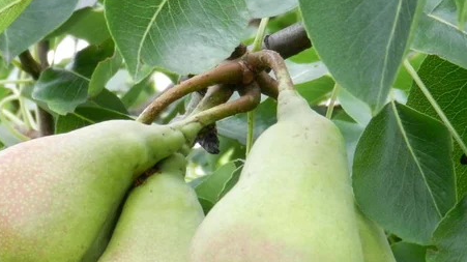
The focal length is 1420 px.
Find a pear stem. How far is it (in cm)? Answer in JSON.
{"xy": [198, 84], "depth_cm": 48.0}
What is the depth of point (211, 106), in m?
0.492
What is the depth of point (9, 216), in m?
0.427
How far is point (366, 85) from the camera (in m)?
0.407
